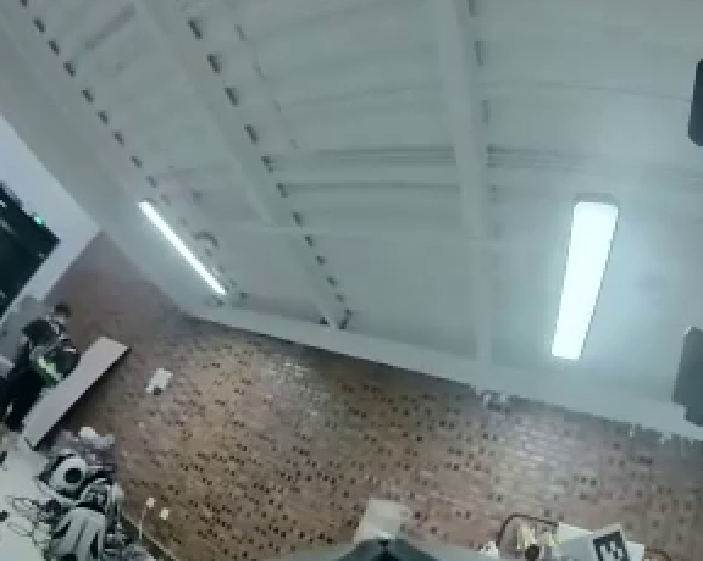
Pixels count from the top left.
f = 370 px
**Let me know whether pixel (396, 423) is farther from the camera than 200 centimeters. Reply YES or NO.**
YES

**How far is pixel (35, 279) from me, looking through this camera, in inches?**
275.6 inches

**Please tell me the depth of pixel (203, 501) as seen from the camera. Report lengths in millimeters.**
2869 millimeters

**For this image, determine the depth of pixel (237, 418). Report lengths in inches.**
133.4 inches

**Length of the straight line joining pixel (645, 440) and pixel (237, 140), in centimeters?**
355.9 centimeters

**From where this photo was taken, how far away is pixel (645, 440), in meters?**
2.056 meters

